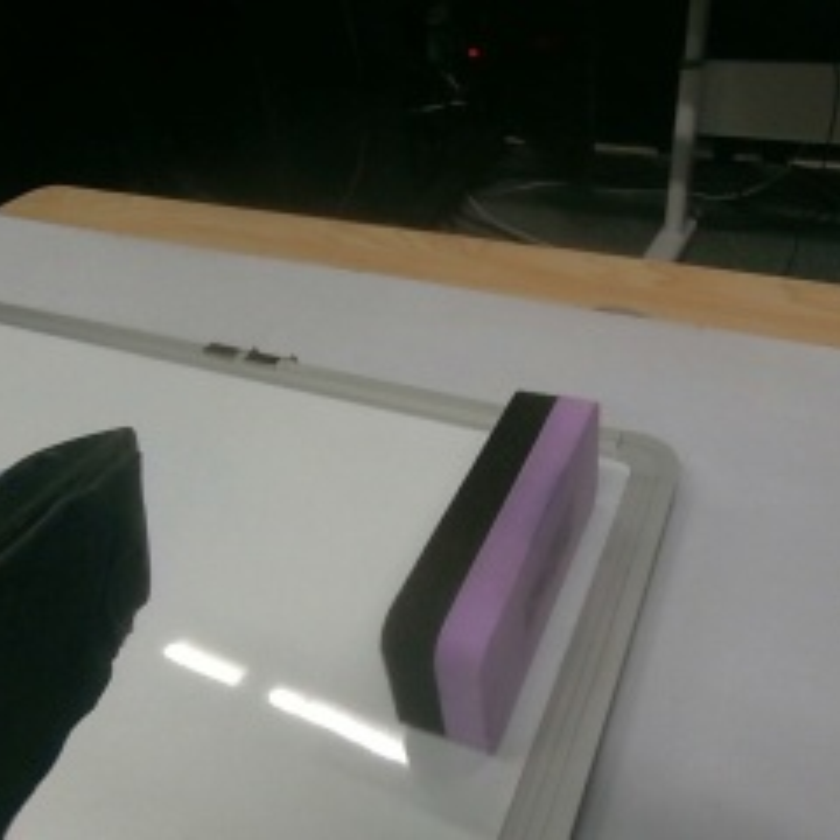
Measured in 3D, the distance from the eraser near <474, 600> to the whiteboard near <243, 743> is 9 cm.
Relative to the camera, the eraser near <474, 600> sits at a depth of 19 cm.
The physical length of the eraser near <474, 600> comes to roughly 11 cm.
